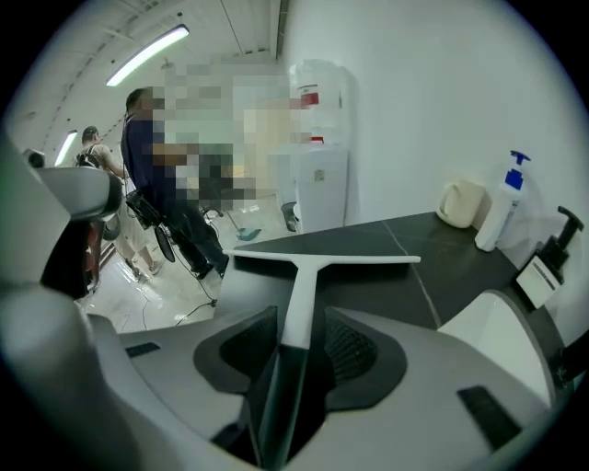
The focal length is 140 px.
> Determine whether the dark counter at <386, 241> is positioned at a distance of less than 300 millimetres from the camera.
Yes
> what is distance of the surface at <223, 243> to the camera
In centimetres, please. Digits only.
177.5
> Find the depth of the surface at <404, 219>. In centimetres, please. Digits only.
21.4
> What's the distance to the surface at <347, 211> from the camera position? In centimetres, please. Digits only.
82.4
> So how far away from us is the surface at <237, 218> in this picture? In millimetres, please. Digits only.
2177
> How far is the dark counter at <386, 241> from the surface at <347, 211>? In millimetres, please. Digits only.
692
